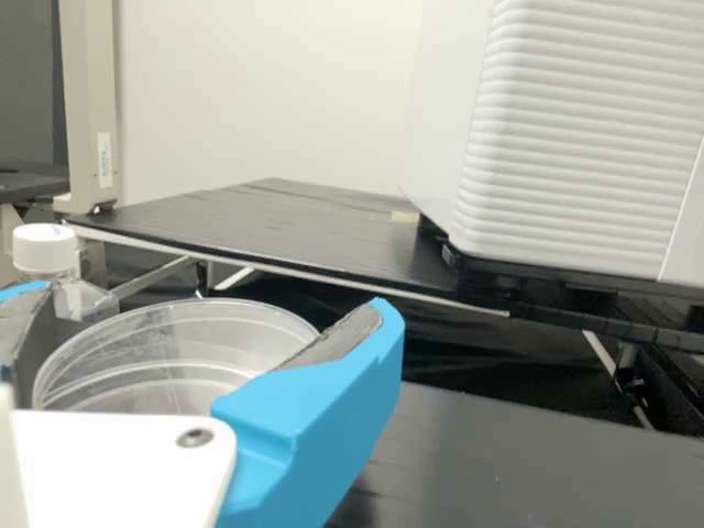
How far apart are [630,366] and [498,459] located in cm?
47.6

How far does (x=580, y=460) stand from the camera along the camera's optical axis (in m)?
0.193

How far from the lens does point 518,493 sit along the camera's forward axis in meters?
0.173

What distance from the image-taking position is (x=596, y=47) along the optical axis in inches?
10.71

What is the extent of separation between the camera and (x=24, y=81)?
2.595 feet

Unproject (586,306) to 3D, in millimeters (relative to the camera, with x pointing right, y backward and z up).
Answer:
(178, -378, -32)

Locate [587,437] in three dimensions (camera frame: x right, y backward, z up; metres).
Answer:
(0.099, -0.208, -0.072)

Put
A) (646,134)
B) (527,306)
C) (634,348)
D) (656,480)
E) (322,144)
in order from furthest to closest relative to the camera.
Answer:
1. (322,144)
2. (634,348)
3. (527,306)
4. (646,134)
5. (656,480)

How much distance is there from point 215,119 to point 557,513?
3.129 feet

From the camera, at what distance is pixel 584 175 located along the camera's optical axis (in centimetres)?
29.4

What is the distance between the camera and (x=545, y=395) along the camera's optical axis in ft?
1.813

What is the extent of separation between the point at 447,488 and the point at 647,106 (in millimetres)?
237

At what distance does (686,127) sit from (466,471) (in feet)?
0.765

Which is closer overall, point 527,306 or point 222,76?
point 527,306

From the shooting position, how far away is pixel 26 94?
2.613 ft

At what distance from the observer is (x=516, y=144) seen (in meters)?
0.292

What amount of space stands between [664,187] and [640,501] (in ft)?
0.623

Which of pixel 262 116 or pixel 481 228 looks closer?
pixel 481 228

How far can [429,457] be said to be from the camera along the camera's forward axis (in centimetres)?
18.5

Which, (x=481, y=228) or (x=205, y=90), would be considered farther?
(x=205, y=90)

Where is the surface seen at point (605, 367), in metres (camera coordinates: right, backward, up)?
(0.316, -0.621, -0.130)

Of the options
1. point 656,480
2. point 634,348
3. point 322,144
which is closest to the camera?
point 656,480

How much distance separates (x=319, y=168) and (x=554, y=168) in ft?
2.322
